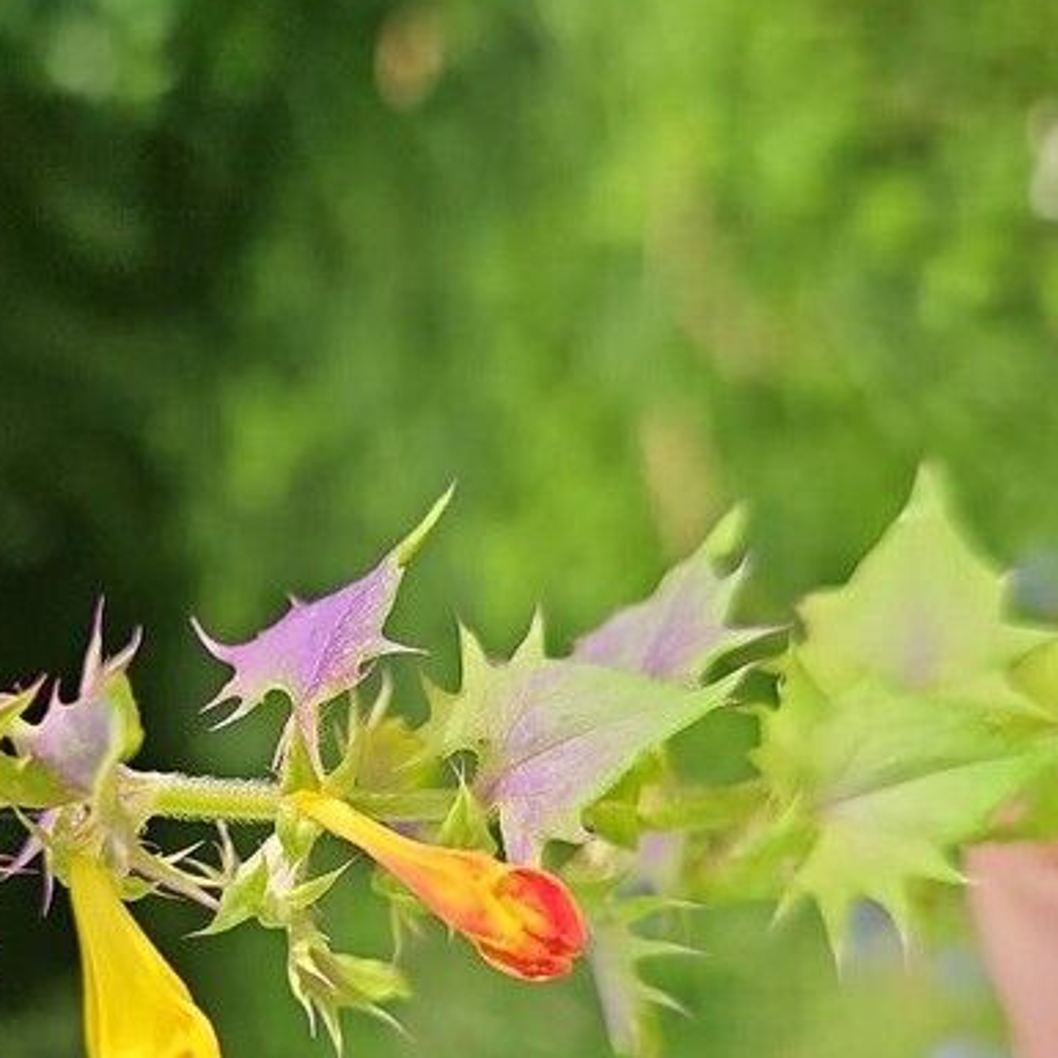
1. Depth check: which is nearer the camera, the green leaf located at column 886, row 790 or the spot at column 1029, row 910?
the green leaf located at column 886, row 790
2. For this image, is the spot at column 245, row 869 less than 40 cm away from the camera?
yes
3. From where this photo was taken, how far away is the purple-tinged leaf located at column 317, row 644?
about 17.4 cm
